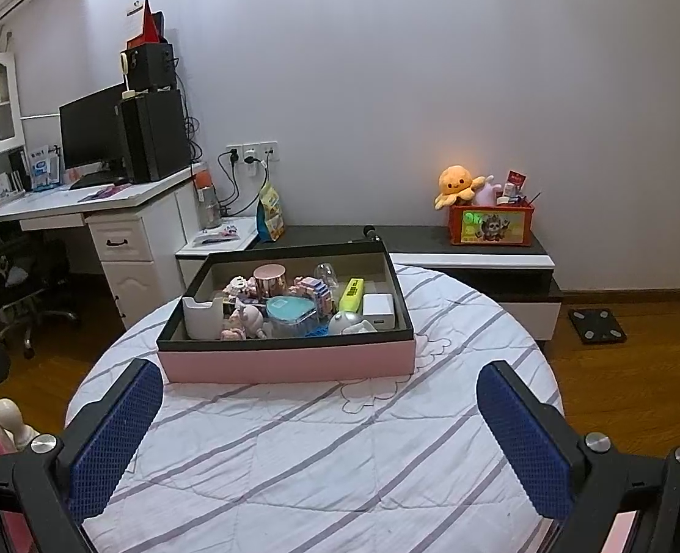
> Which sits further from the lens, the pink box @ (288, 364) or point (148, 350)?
Point (148, 350)
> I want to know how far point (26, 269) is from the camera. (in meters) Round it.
~1.44 m
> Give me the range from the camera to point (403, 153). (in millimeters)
~1493 mm
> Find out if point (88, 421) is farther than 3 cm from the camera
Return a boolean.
True
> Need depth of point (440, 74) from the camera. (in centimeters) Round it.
~132 cm
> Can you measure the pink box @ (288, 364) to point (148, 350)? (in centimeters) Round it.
~21 cm
